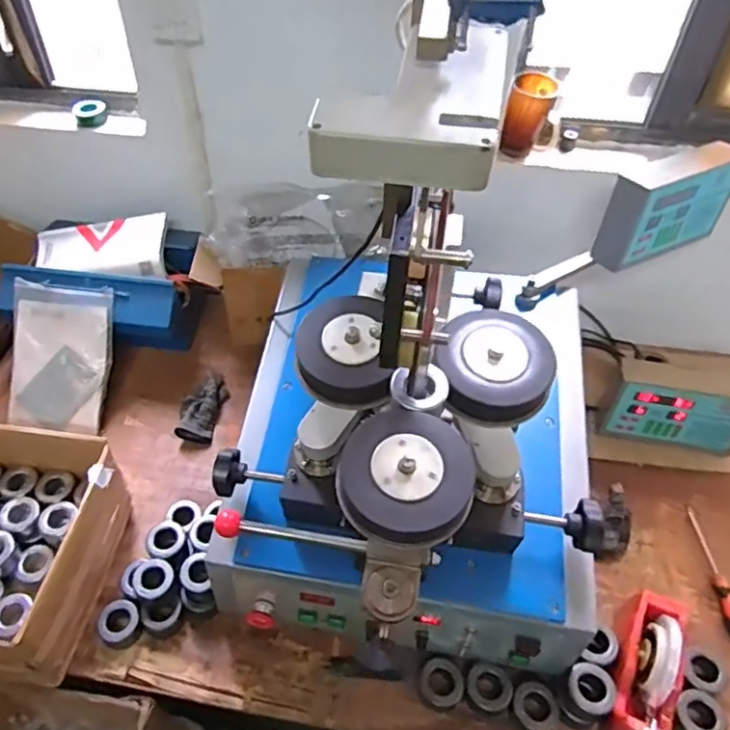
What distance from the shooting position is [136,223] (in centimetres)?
119.3

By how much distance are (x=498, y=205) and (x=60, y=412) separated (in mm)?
915

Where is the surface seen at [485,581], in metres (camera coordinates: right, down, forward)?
(0.152, 0.279, 0.789)

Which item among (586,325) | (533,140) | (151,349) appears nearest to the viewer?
(533,140)

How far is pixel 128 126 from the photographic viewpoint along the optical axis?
3.872 ft

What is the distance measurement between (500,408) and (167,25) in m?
0.836

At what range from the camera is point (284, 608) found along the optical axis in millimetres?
840

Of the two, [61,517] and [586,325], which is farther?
[586,325]

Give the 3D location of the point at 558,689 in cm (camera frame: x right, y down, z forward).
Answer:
(26.6, 44.9, 85.8)

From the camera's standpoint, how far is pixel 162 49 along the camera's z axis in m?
1.014

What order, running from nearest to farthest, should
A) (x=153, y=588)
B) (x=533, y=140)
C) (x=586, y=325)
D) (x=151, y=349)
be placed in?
1. (x=153, y=588)
2. (x=533, y=140)
3. (x=151, y=349)
4. (x=586, y=325)

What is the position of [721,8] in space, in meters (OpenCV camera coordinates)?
(0.529, -0.532, 0.954)

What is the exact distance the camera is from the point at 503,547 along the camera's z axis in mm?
756

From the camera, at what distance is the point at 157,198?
1.284m

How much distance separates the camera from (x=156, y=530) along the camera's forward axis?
2.994 feet

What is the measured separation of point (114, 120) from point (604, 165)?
91.7 cm

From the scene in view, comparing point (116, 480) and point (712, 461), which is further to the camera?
point (712, 461)

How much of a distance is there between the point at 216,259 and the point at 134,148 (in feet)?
0.977

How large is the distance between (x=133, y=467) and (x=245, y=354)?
32.5 cm

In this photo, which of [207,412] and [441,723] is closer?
[441,723]

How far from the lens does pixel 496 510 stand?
0.764 m

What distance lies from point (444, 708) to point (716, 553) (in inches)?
19.96

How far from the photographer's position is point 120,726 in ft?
3.239
